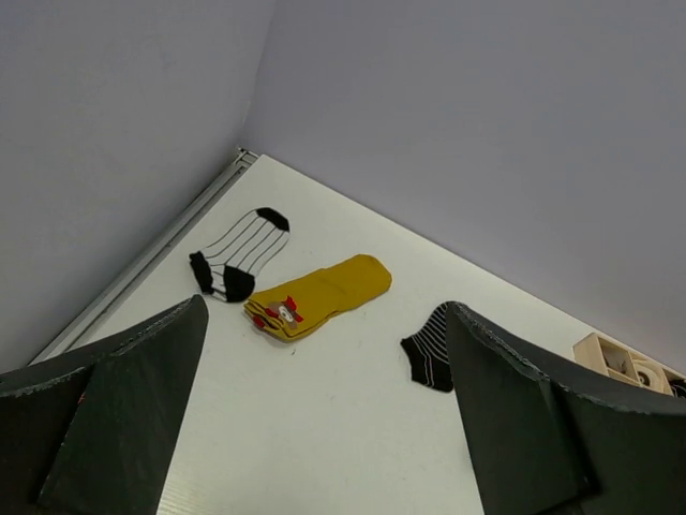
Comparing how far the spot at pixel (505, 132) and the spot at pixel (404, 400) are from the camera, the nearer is the spot at pixel (404, 400).
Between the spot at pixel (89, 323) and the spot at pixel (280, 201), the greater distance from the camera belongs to the spot at pixel (280, 201).
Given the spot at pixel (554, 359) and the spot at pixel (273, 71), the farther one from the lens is the spot at pixel (273, 71).
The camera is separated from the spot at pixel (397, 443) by 0.540 m.
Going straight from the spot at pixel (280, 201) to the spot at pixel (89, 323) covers 0.379 m.
